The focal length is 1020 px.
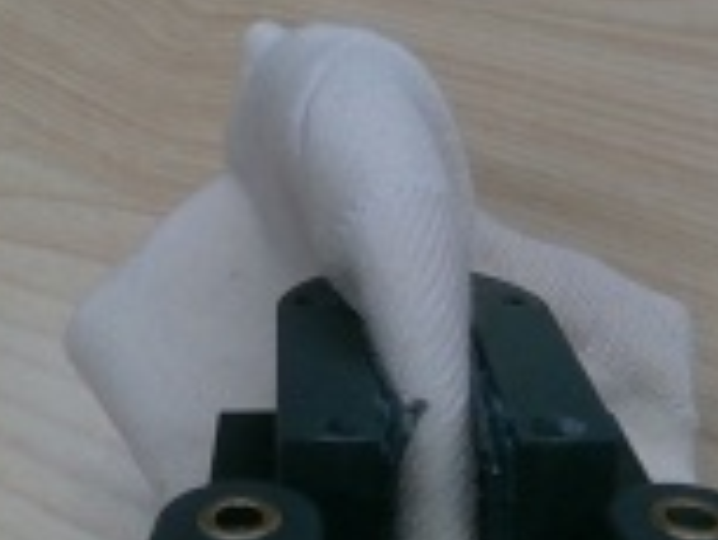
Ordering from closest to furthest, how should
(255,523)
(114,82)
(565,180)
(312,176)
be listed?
(255,523) < (312,176) < (565,180) < (114,82)

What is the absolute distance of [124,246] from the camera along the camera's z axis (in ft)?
0.587

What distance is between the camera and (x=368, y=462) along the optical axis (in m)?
0.076

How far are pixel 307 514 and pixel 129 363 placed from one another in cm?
5.3

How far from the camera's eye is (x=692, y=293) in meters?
0.162

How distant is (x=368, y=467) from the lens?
76 millimetres

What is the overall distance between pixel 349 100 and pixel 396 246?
0.017 m

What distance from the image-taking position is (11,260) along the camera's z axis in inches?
7.08

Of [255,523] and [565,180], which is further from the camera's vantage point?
[565,180]

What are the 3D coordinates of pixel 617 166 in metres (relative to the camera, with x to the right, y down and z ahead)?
(0.044, -0.018, 0.178)

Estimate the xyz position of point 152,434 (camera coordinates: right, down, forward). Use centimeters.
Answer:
(-2.3, 1.8, 11.3)

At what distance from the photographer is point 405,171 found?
3.84 inches

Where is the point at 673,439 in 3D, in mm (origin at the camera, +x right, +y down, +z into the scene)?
(37, 20, 120)

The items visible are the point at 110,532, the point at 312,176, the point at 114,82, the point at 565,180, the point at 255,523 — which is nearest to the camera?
the point at 255,523

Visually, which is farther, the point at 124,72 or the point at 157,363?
the point at 124,72

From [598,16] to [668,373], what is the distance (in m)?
0.096

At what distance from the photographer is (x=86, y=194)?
18.7 cm

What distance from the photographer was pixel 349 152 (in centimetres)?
9.8

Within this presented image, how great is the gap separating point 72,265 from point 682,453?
10.7 cm

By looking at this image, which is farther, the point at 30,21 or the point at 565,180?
the point at 30,21

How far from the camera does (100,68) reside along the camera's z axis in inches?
8.14

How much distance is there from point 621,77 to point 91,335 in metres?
0.113

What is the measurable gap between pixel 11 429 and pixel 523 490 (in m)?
0.108
